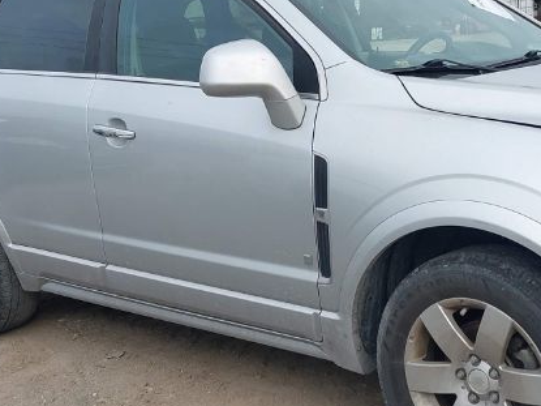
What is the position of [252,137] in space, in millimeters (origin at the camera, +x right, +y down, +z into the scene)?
(-61, -228, 3111)

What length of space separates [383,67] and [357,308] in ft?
2.72

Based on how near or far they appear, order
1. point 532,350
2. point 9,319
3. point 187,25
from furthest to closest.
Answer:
point 9,319, point 187,25, point 532,350

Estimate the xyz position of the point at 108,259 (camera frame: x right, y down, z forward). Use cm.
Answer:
(-67, 23, 379)

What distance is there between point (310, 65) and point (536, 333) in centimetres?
120

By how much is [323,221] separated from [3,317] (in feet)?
7.14

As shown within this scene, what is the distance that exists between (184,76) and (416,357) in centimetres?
142

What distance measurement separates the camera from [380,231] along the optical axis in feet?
9.13

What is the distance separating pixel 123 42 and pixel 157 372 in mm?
1444

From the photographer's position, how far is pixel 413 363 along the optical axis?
279cm

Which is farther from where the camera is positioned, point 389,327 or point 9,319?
point 9,319

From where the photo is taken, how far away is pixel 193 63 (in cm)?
345

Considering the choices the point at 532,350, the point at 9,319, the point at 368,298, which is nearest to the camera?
the point at 532,350

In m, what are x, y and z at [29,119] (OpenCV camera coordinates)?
(-1.04, -0.36, 3.98)

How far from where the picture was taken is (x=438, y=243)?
2885mm

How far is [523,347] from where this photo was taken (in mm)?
2576

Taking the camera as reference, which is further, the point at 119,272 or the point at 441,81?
the point at 119,272

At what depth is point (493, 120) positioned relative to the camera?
2.61 m

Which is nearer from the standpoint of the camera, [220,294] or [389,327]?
[389,327]

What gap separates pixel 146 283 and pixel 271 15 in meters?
1.21

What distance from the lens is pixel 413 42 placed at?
3256 millimetres

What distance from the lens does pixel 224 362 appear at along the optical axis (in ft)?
13.2

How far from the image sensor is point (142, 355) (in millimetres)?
4218
